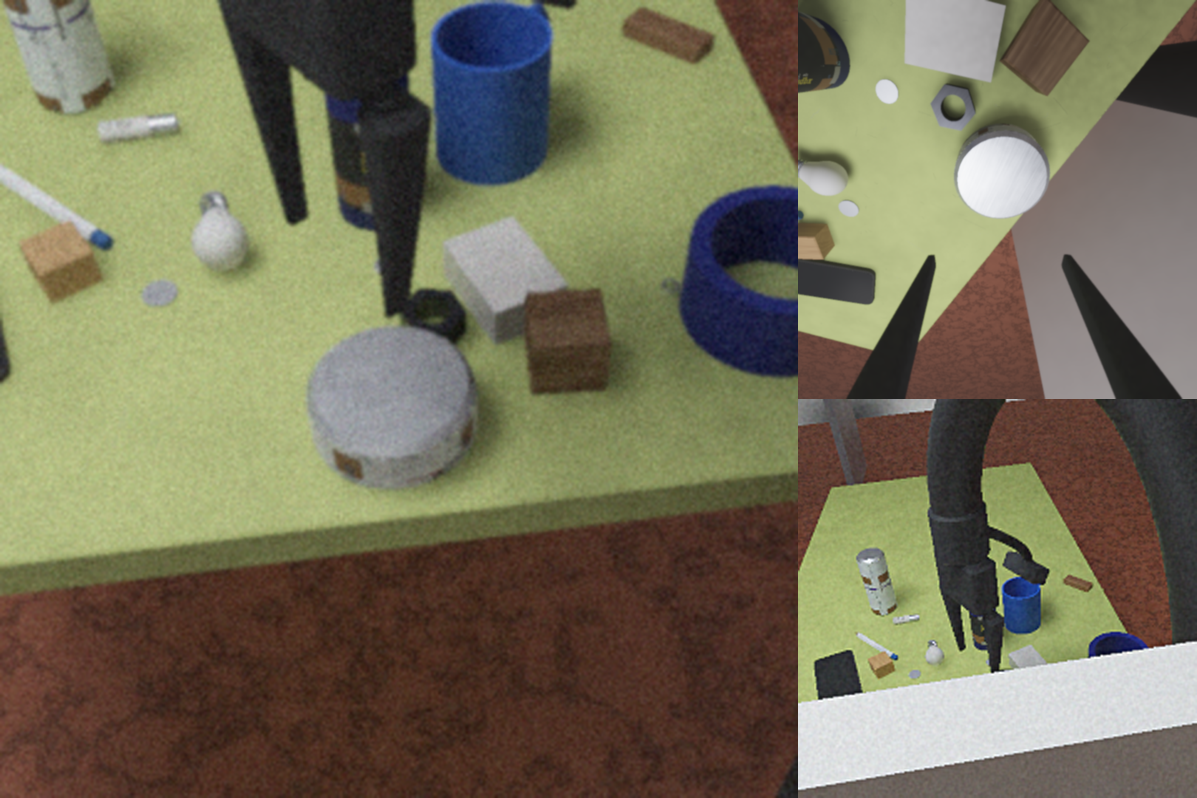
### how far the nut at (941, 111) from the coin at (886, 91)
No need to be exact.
Around 5 cm.

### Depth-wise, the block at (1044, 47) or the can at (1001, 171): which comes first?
The block.

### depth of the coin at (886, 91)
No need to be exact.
Around 18 cm.

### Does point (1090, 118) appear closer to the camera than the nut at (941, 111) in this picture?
No.

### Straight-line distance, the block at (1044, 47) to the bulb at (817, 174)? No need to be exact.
Around 21 cm.

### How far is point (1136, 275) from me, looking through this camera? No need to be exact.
Around 47 cm.

